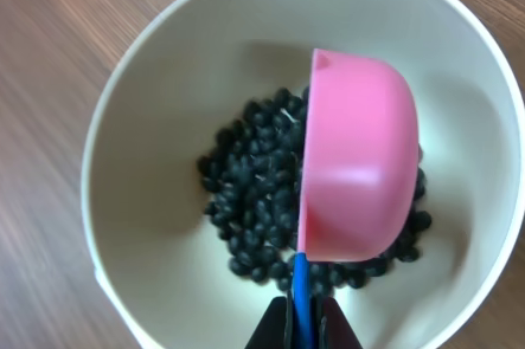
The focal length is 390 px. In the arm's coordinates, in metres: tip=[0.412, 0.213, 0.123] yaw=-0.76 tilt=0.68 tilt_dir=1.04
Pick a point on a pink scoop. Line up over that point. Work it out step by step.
Pink scoop: pixel (360, 150)
Going straight down, the gripper lands at: (339, 292)
Gap right in the image ≈ 0.015 m
Gap up in the image ≈ 0.043 m
Image right, in the arm's axes = (cos(yaw), sin(yaw)) = (cos(-0.76), sin(-0.76)) = (0.725, -0.689)
Image up, in the arm's axes = (-sin(yaw), cos(yaw)) = (0.689, 0.725)
Move = gap right · image right + gap up · image up = 0.015 · (0.725, -0.689) + 0.043 · (0.689, 0.725) = (0.041, 0.021) m
New position = tip + move = (0.412, 0.213) + (0.041, 0.021) = (0.453, 0.234) m
Length of the move = √(0.041² + 0.021²) = 0.046 m
Lined up to begin with (within 0.02 m)? 0.046 ≥ 0.02, so no
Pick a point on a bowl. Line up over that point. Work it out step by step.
Bowl: pixel (223, 47)
Going straight down, the gripper lands at: (339, 292)
Gap right in the image ≈ -0.053 m
Gap up in the image ≈ 0.115 m
Image right, in the arm's axes = (cos(yaw), sin(yaw)) = (cos(-0.76), sin(-0.76)) = (0.725, -0.689)
Image up, in the arm's axes = (-sin(yaw), cos(yaw)) = (0.689, 0.725)
Move = gap right · image right + gap up · image up = -0.053 · (0.725, -0.689) + 0.115 · (0.689, 0.725) = (0.041, 0.120) m
New position = tip + move = (0.412, 0.213) + (0.041, 0.120) = (0.453, 0.333) m
Length of the move = √(0.041² + 0.120²) = 0.127 m
Lined up to begin with (within 0.02 m)? 0.127 ≥ 0.02, so no
